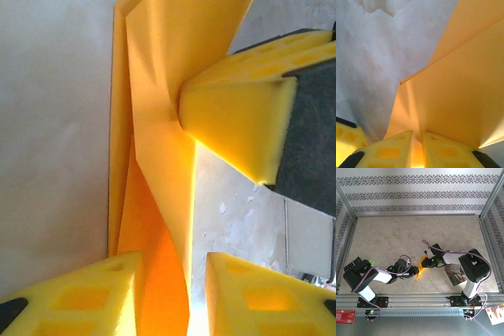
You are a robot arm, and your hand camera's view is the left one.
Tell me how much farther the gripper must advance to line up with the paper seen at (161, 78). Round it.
0.04 meters.

